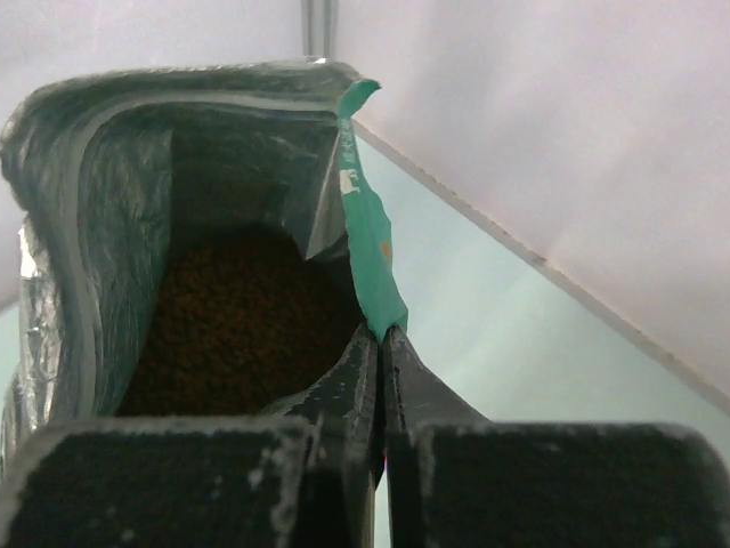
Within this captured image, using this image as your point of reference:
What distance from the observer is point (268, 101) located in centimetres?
14.8

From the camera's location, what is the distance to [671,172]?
41.9 centimetres

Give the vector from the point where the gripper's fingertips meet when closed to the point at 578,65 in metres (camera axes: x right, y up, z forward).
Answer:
(0.183, 0.201, 0.273)

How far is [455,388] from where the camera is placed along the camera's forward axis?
48.8cm

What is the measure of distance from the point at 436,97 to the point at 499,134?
0.09 meters

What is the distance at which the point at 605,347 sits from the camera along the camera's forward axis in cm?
52.5

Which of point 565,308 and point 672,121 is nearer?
point 672,121

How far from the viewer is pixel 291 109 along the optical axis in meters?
0.15

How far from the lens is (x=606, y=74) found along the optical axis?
1.345 feet

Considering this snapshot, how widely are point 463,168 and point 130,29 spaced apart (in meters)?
0.38

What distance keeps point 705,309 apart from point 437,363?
27.1 cm

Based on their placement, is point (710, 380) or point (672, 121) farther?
point (710, 380)

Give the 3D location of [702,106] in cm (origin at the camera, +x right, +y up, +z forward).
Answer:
(26.4, 13.1, 37.1)

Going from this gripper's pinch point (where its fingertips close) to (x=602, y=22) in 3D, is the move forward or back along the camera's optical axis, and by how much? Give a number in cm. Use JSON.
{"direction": "forward", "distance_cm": 23.9}

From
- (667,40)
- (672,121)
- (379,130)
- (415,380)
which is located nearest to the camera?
(415,380)

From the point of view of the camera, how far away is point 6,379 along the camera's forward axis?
1.513 ft

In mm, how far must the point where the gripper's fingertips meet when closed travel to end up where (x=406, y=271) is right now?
412

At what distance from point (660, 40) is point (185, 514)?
0.46 m

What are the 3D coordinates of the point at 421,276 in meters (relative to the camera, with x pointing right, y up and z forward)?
(0.064, -0.003, 0.554)

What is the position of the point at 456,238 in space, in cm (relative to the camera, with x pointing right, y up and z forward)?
(11.0, 4.3, 58.7)

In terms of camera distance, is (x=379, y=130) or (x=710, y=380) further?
(x=379, y=130)

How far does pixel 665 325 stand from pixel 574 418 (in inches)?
5.87

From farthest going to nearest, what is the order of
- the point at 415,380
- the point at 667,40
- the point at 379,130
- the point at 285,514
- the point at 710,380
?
1. the point at 379,130
2. the point at 710,380
3. the point at 667,40
4. the point at 415,380
5. the point at 285,514

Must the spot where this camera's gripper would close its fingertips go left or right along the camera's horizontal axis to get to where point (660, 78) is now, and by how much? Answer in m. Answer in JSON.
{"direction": "right", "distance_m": 0.232}

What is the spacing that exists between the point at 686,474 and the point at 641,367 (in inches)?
22.28

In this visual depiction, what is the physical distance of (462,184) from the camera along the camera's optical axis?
0.61 m

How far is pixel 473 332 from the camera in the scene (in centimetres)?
52.3
